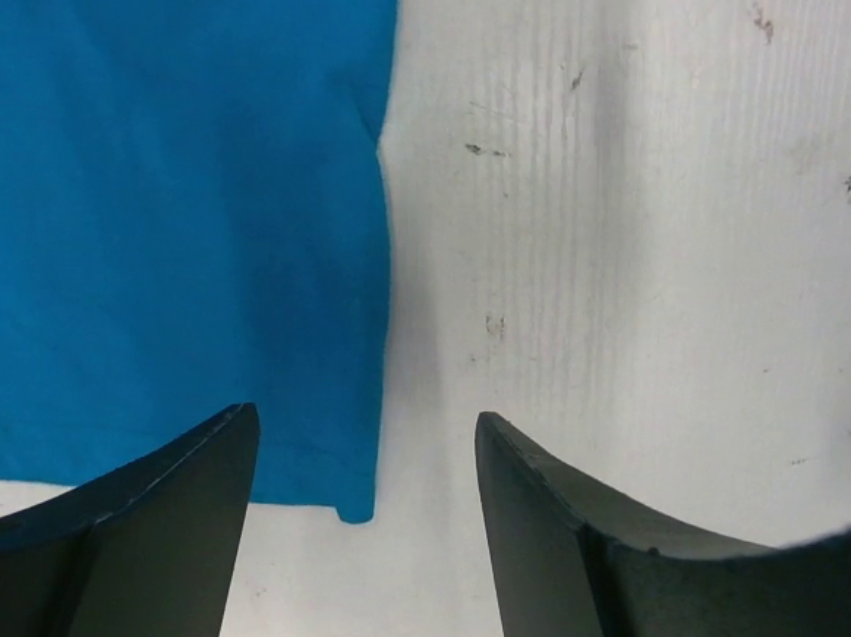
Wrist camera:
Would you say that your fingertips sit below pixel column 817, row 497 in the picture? no
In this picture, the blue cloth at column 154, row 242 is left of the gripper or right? left
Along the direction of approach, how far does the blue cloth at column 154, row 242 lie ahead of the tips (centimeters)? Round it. 5
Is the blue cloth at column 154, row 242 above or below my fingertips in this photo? above
